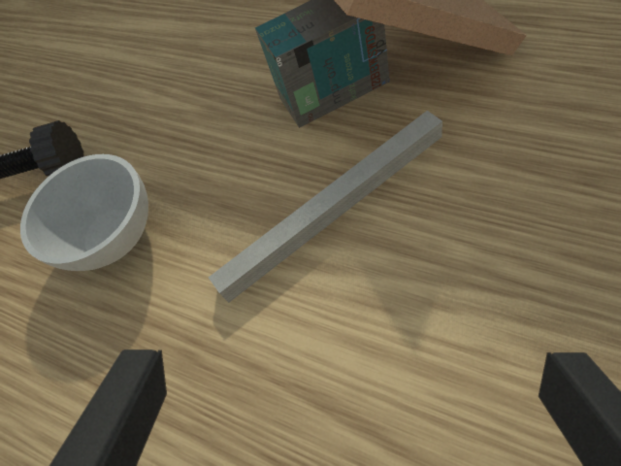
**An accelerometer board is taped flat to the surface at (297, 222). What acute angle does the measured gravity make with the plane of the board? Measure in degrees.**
90

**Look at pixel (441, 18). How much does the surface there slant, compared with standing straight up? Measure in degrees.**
0

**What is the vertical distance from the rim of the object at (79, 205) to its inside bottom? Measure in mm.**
41

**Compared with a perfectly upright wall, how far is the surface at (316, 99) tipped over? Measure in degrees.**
0

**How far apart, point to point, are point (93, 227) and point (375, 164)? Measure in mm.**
234

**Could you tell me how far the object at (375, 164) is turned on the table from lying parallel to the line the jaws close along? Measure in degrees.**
38

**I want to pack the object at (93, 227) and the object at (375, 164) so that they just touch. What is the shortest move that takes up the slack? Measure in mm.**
65

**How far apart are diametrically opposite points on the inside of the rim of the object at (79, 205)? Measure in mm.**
86

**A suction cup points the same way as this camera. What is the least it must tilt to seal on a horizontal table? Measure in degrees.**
32

